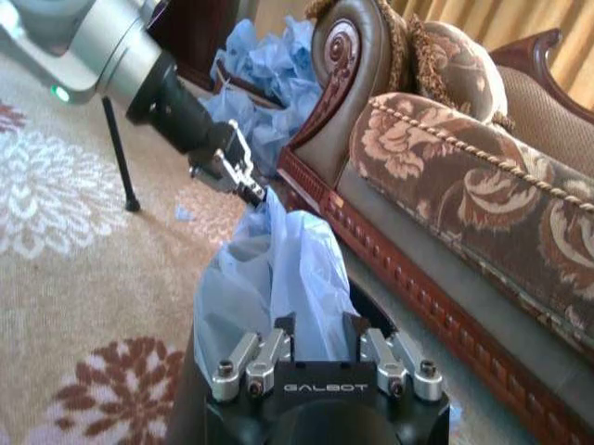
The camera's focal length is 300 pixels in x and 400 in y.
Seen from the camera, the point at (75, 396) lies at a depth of 39.0 cm.
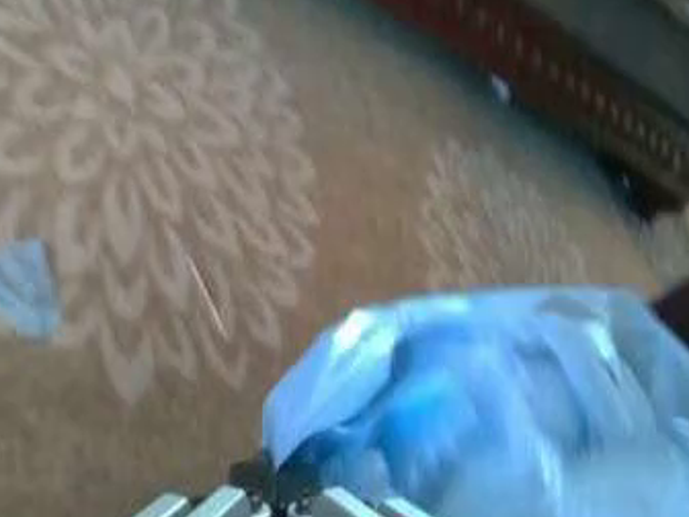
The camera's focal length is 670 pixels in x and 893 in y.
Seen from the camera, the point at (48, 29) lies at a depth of 53.5 cm.
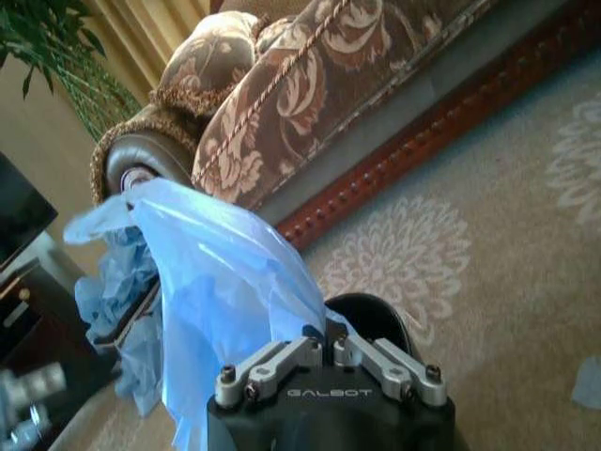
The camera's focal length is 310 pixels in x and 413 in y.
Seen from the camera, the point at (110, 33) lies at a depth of 230.2 cm.
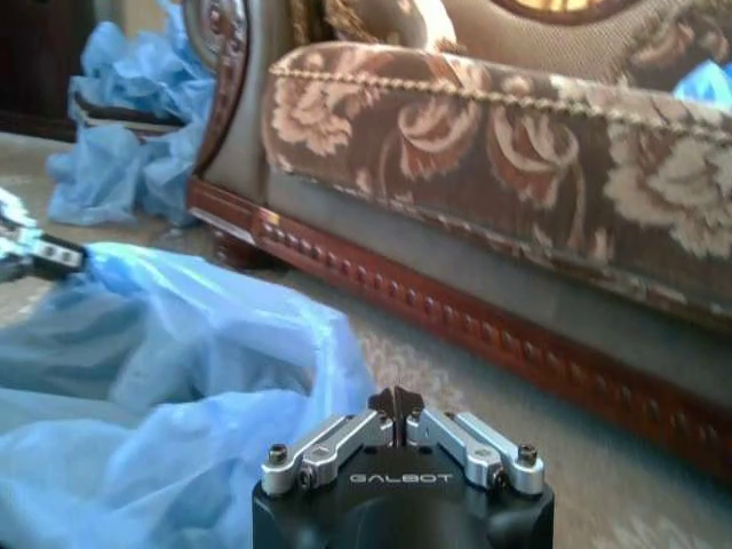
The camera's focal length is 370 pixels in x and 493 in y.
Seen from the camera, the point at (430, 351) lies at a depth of 87.0 cm.
